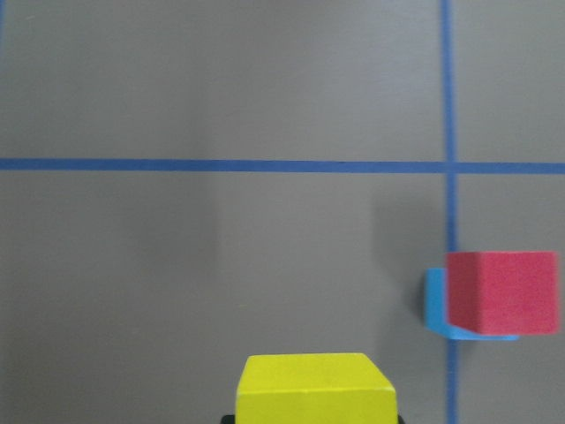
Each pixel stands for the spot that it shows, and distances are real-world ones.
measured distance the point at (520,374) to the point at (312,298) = 18.4cm
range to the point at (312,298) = 34.1cm
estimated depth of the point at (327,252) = 34.5cm
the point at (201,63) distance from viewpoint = 35.6cm
